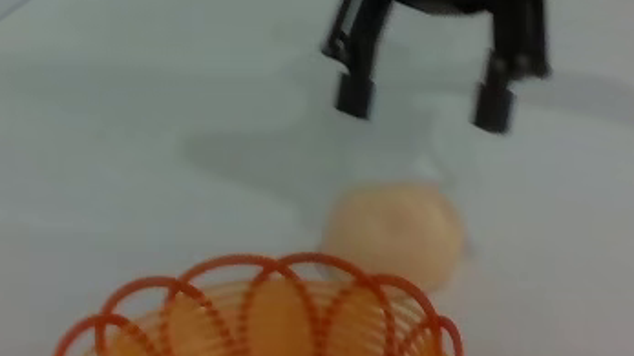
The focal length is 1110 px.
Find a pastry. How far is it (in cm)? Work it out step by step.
Position in the image: (397, 230)
Edge pixels: (335, 203), (465, 252)
Apparent span = √((465 - 335)² + (252 - 203)²) = 139 px
Physical span ≈ 6.0 cm
Depth = focal length × physical span / apparent span = 1110 × 6.0 / 139 = 47.9 cm
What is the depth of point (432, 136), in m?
0.630
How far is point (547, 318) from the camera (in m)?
0.462
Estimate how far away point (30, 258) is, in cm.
52.0
